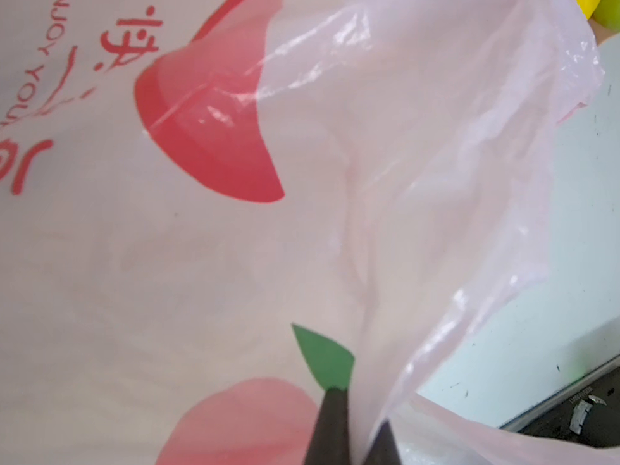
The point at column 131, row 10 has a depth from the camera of 14cm.
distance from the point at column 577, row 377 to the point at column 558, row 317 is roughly 8cm
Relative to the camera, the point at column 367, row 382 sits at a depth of 9cm.
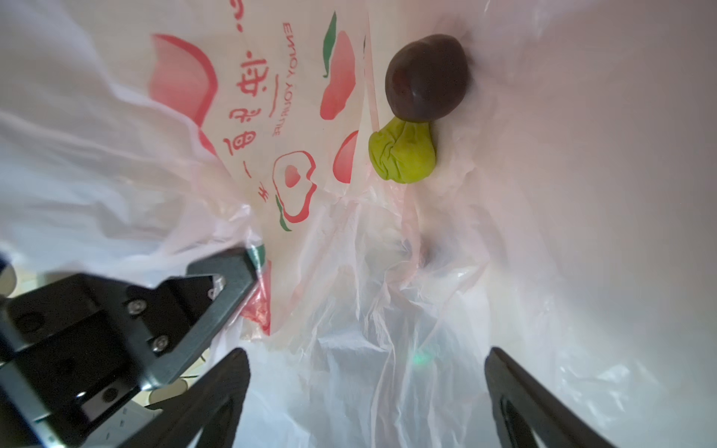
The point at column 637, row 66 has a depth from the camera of 10cm.
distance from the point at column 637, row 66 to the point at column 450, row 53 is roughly 10cm
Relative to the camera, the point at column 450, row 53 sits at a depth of 17cm.
